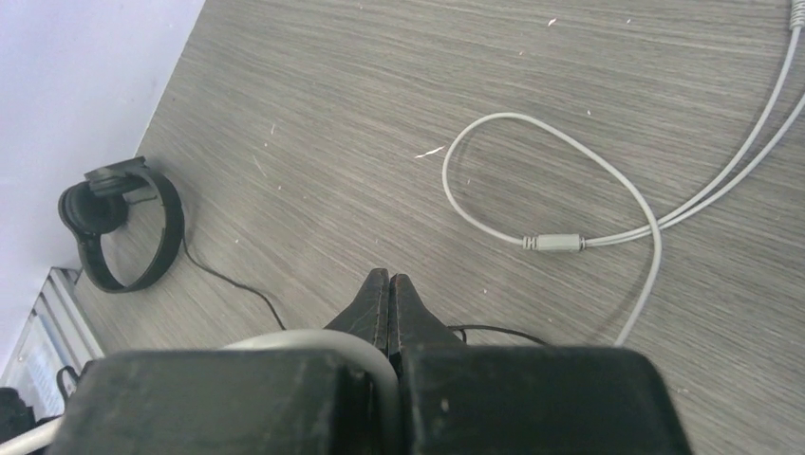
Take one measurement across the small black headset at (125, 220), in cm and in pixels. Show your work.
Real span ≈ 14.5 cm
Edge pixels: (102, 168), (153, 282)
Span in the image = sqrt((153 - 102)^2 + (282 - 168)^2) = 125 px
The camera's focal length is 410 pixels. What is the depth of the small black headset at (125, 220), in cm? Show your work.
Depth = focal length * real span / span in the image = 410 * 14.5 / 125 = 47.6 cm
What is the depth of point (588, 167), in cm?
25.5
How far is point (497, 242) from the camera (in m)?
0.276
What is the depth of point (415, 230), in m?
0.309
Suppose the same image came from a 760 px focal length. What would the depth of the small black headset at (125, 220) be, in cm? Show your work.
Depth = focal length * real span / span in the image = 760 * 14.5 / 125 = 88.2 cm
